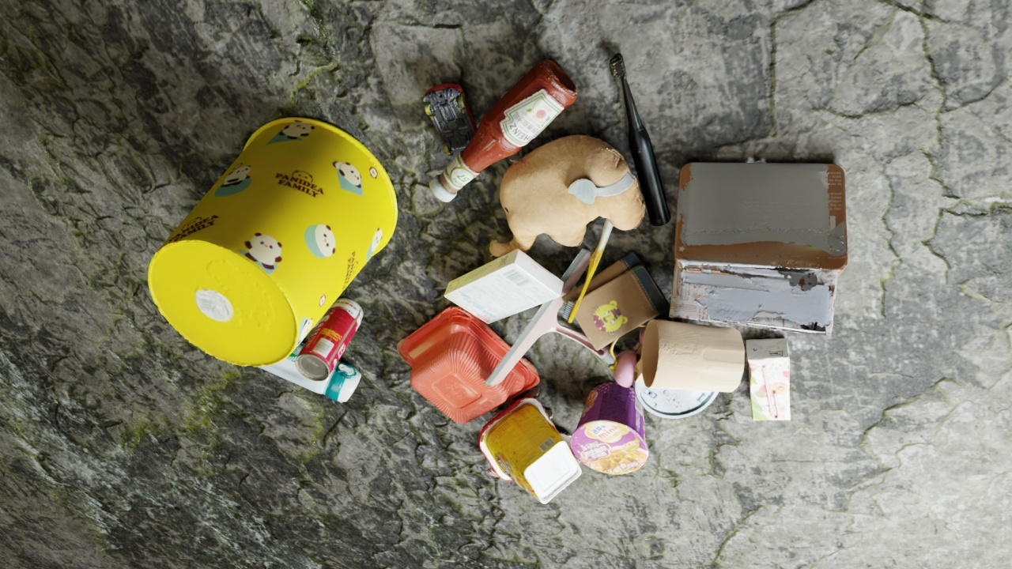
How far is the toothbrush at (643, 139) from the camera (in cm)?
83.0
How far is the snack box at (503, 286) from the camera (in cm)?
97.5
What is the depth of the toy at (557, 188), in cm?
87.3
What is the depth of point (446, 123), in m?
0.852
